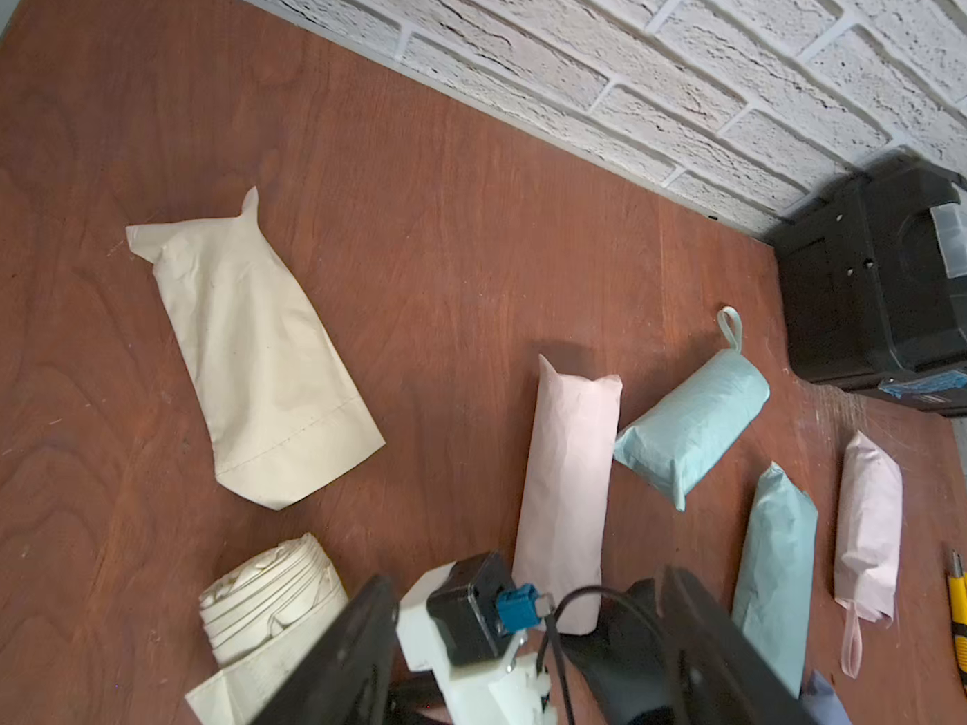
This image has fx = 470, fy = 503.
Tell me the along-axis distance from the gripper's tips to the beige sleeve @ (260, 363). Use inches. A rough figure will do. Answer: 6 inches forward.
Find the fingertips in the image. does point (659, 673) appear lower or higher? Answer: In the image, point (659, 673) appears lower than the fingertips.
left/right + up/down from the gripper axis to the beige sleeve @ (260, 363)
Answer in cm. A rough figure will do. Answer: Move 15 centimetres left and 5 centimetres down.
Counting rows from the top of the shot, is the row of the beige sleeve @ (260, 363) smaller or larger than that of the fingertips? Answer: The row number is smaller for the beige sleeve @ (260, 363).
